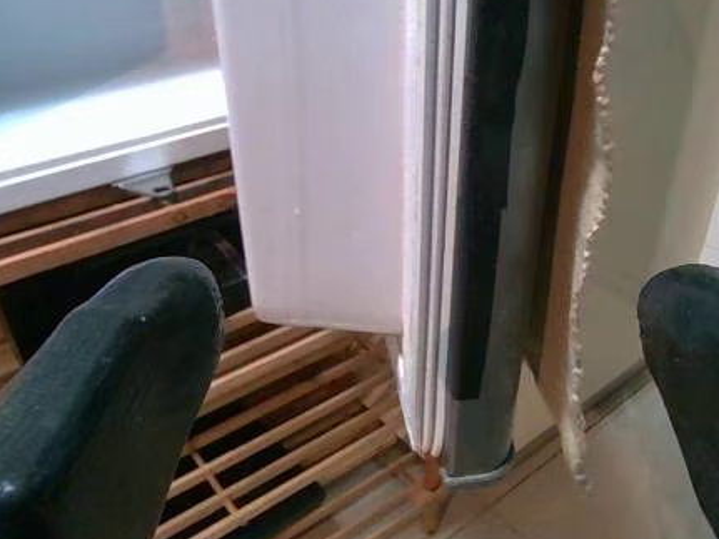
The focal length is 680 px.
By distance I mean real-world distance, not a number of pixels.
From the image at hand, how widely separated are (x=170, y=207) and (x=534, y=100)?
0.356m

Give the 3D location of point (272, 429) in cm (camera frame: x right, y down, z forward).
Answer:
(-10.0, 18.5, 80.3)

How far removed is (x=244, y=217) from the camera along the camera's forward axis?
0.801ft

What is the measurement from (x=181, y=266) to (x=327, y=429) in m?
0.770

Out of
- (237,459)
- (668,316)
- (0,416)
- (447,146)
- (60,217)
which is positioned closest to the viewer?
(0,416)

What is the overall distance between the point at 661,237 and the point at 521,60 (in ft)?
2.618

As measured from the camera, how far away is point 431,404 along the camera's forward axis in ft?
0.837

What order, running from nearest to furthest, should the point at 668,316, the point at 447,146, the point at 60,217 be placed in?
the point at 668,316, the point at 447,146, the point at 60,217

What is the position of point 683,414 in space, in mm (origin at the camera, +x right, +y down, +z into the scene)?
(43, 19, 91)

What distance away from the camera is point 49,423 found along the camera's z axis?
2.46 inches

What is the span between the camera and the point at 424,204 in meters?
0.210

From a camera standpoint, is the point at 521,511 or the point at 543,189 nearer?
the point at 543,189

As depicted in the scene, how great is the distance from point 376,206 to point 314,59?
5.3cm

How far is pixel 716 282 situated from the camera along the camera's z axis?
0.089m

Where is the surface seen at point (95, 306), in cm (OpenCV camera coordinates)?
(-3.1, 0.4, 8.1)

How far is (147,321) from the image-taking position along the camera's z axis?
77 millimetres

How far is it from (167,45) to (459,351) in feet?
1.843

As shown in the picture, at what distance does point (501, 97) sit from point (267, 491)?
0.678m

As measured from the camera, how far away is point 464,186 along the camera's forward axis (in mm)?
200

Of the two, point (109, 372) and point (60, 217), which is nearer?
point (109, 372)

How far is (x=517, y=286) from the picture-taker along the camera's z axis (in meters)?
0.223

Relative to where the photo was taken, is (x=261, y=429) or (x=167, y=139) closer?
(x=167, y=139)

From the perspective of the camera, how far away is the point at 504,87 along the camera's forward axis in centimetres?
18.4
